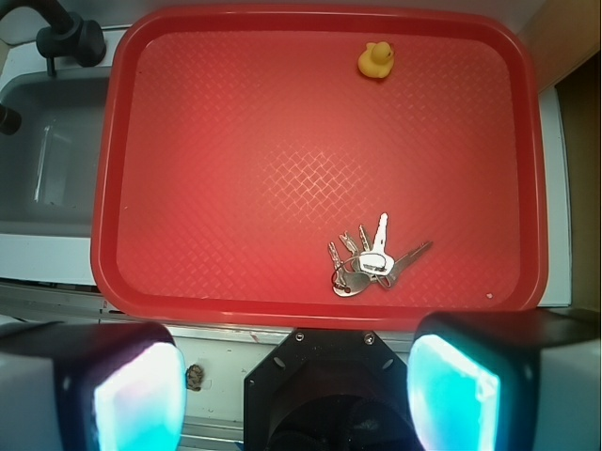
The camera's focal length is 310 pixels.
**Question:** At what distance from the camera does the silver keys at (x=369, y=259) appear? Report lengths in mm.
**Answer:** 287

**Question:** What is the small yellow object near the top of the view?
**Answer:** A toy rubber duck

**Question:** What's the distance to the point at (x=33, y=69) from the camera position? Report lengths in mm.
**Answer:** 352

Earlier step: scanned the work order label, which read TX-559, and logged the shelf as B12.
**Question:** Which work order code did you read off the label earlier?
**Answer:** The work order label read TX-559.

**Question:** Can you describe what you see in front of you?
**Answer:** A red tray holding a small yellow rubber duck and a bunch of silver keys sits next to a grey sink, with parts of a gripper showing along the bottom edge.

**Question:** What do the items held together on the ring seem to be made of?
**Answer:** Silvery metal

